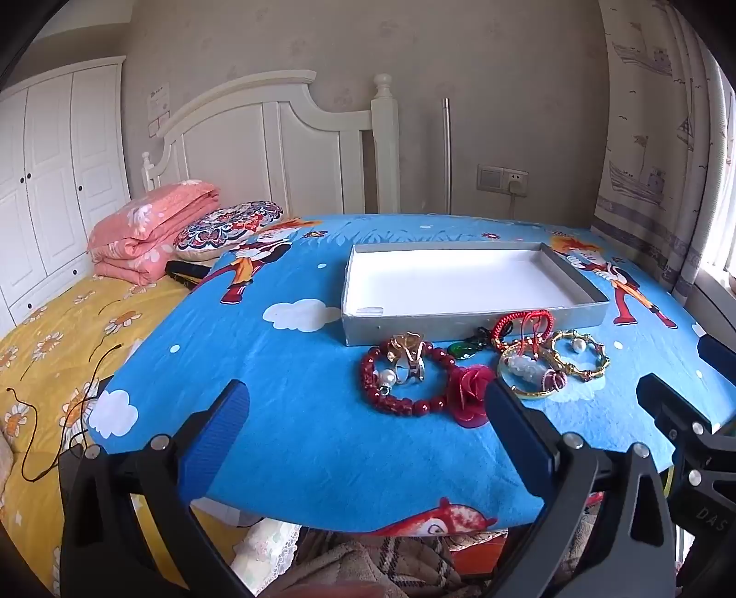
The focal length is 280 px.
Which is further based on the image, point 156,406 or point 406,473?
point 156,406

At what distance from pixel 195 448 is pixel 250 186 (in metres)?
1.22

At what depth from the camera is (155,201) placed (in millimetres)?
830

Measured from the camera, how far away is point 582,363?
20.8 cm

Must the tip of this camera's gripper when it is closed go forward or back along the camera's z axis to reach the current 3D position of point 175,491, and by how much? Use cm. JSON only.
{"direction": "back", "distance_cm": 8.5}

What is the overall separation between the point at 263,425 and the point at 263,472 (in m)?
0.04

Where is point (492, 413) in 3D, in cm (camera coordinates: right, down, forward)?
(4.9, 4.3, 9.7)

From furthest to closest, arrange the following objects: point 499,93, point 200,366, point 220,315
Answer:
1. point 499,93
2. point 220,315
3. point 200,366

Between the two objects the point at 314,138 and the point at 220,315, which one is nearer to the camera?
the point at 220,315

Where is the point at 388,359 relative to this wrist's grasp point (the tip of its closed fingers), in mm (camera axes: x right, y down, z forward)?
(18, 13, 106)

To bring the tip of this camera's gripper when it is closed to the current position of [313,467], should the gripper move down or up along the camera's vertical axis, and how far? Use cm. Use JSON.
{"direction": "down", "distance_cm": 7.0}

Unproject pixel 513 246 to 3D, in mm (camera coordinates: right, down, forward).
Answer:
(219, -84, 379)

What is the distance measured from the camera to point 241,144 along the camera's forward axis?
0.97 metres

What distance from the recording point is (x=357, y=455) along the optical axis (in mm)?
164

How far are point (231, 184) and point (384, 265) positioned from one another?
1.07 meters

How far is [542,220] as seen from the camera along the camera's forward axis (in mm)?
816

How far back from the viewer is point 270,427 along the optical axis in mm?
184

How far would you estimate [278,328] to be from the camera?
286 mm

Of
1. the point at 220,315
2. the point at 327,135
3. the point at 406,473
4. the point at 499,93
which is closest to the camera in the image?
the point at 406,473

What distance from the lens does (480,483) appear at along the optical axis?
0.452 feet

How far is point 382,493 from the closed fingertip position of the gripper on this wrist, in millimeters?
79

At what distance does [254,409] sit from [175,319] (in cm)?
20.7

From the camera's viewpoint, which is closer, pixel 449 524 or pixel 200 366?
pixel 449 524

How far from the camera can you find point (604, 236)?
535mm

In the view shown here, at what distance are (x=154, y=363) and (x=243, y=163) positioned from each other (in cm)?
106.2

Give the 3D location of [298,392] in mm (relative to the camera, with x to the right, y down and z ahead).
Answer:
(-54, 71, 212)

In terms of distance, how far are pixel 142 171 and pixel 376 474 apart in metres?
2.03
